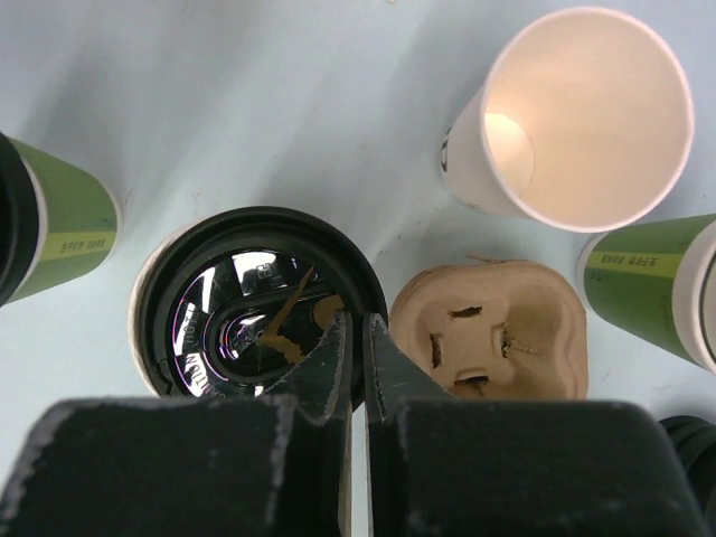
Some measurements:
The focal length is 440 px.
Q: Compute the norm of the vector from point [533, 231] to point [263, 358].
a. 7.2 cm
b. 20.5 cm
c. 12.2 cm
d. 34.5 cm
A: b
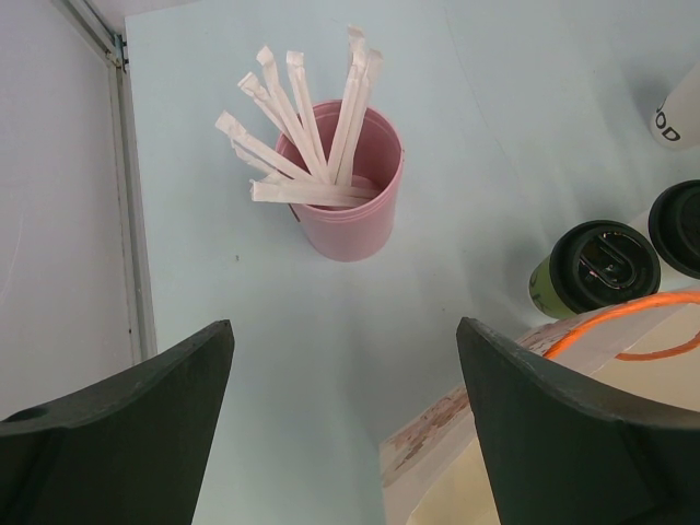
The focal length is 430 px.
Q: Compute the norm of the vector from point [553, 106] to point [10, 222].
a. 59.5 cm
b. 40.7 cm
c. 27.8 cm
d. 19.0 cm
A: a
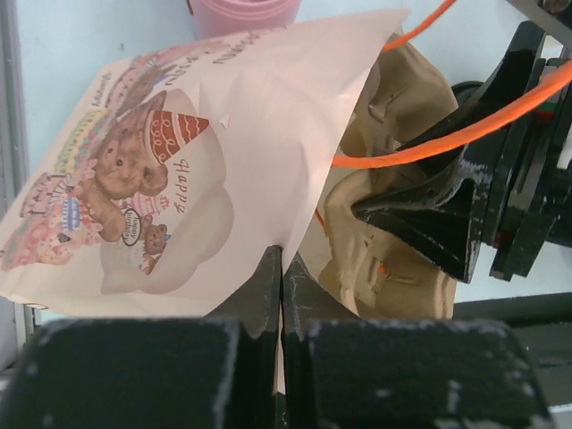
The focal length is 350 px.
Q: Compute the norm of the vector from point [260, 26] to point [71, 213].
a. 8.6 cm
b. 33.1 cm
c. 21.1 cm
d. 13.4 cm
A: c
